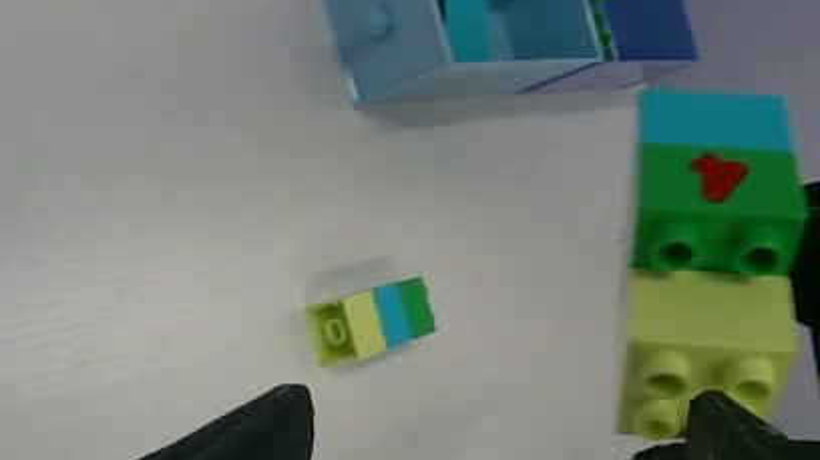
What's the grasp width for the green brick at (x=746, y=234)?
Options: 0.061 m | 0.015 m | 0.125 m | 0.030 m
0.030 m

What's the camera depth reading for the green brick at (x=746, y=234)?
Options: 0.069 m | 0.145 m
0.145 m

